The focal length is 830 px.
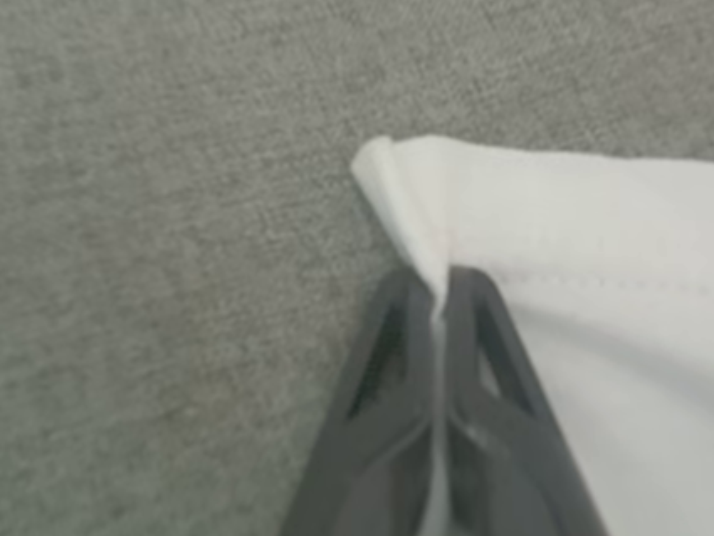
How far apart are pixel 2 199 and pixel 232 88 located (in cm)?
3.0

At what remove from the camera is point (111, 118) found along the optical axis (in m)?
0.10

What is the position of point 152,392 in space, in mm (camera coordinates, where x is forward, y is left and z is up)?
(89, 22, -13)

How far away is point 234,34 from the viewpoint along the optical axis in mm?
106

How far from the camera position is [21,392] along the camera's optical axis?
0.288 feet

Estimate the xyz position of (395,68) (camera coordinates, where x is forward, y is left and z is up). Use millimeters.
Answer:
(105, -5, 26)

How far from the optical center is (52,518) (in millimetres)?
84

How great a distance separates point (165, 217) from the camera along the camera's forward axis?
3.75 inches

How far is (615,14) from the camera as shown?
110 millimetres

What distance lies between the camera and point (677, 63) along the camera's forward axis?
10.8 centimetres

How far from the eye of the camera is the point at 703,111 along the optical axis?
10.6cm

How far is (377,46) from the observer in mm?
106

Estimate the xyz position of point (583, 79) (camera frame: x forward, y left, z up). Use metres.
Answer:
(0.106, -0.030, 0.025)

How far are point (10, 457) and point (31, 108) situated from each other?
0.135 ft

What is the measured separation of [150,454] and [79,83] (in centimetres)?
4.6
